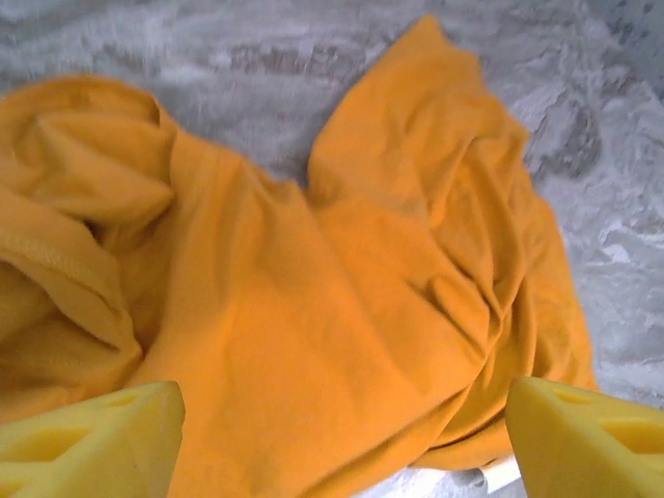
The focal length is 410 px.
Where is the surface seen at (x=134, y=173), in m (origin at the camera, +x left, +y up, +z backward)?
(0.114, 0.043, -0.228)

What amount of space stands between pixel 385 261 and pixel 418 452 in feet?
0.390

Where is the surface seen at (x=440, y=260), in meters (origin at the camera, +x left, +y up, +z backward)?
(-0.069, -0.008, -0.273)

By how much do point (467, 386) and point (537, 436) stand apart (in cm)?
18.9

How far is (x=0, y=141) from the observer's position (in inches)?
8.79

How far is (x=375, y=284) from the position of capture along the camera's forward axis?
0.257 m

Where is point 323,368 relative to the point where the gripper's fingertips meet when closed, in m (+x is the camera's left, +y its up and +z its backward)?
(0.009, -0.030, -0.131)

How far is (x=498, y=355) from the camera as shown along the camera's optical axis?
0.285 m

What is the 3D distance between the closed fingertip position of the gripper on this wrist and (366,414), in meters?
0.143

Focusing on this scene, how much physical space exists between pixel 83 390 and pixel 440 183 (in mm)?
269

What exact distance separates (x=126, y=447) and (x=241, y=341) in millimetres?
150

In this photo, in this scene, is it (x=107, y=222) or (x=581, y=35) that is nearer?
(x=107, y=222)

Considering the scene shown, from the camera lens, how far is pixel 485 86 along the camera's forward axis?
0.398 metres

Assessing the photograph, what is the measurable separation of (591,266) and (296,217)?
0.300 metres

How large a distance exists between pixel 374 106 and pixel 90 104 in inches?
7.76

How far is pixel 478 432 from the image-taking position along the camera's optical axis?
0.850ft

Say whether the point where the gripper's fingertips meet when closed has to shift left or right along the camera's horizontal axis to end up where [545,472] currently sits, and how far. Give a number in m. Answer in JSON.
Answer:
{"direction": "right", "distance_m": 0.039}

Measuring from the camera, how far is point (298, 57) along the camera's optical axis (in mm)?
339

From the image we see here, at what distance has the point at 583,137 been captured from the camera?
430 millimetres

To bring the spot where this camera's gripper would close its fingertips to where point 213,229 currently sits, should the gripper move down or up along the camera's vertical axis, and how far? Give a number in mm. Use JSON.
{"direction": "up", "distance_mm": 46}

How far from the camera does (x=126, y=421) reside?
72mm

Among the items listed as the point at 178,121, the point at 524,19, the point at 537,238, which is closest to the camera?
the point at 178,121

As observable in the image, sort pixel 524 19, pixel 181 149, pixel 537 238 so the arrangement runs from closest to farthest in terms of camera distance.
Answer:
1. pixel 181 149
2. pixel 537 238
3. pixel 524 19

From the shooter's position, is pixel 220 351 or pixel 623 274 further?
pixel 623 274

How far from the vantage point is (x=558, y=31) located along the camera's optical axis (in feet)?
1.559

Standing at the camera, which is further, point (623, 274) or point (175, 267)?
point (623, 274)

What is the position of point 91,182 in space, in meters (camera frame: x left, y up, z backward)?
(0.130, 0.036, -0.214)
